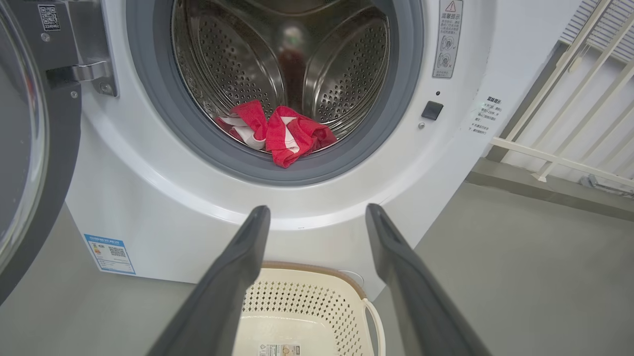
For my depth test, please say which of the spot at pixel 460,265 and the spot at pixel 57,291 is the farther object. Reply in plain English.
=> The spot at pixel 460,265 is the more distant one.
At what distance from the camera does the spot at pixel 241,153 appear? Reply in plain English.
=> 0.346 m.
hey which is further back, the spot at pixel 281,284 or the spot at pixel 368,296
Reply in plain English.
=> The more distant is the spot at pixel 368,296.
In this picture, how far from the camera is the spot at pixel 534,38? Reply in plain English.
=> I'd estimate 0.238 m.
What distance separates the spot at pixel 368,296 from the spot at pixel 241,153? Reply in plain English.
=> I'd say 0.399 m.
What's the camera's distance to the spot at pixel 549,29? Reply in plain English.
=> Maybe 0.232 m.
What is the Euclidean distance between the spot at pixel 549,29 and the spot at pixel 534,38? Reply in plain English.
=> Best guess: 0.016 m.
